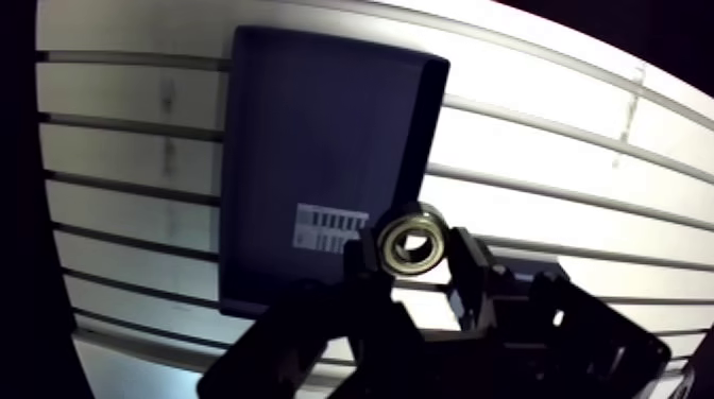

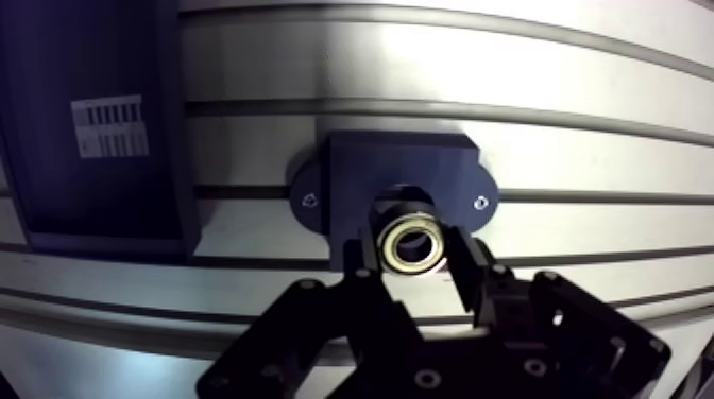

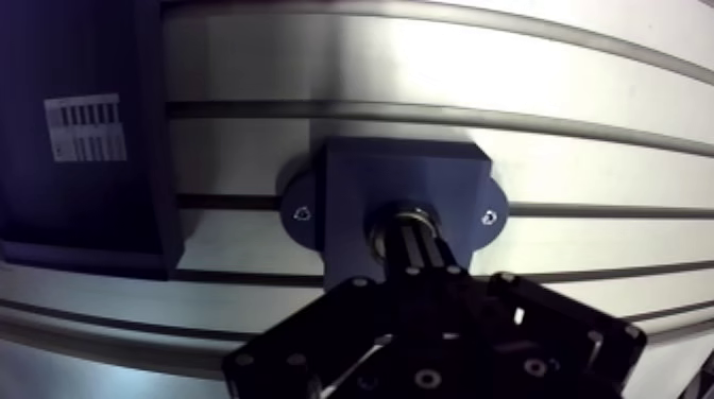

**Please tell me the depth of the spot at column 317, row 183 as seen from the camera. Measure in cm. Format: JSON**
{"result_cm": 19}

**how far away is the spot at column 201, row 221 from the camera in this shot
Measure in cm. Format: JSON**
{"result_cm": 21}

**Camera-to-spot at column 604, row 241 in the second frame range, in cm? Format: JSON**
{"result_cm": 25}

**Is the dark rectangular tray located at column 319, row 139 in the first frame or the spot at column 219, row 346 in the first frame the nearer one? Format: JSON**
{"result": "dark rectangular tray located at column 319, row 139 in the first frame"}

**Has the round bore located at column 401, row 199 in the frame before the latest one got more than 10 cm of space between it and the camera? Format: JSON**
{"result": true}

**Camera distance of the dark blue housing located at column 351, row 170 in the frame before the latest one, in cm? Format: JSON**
{"result_cm": 20}

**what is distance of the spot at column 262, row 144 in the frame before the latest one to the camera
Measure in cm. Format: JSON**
{"result_cm": 22}

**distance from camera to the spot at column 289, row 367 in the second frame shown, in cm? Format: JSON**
{"result_cm": 11}

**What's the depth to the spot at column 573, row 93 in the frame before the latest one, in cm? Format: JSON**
{"result_cm": 20}

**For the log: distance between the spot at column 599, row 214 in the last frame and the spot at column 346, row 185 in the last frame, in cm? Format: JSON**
{"result_cm": 17}

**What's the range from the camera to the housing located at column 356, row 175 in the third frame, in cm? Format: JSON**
{"result_cm": 18}

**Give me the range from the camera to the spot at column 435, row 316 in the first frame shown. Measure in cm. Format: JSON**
{"result_cm": 34}

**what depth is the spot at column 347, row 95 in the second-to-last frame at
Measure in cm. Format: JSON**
{"result_cm": 21}

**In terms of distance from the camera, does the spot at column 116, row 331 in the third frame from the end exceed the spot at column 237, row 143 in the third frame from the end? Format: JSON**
{"result": true}

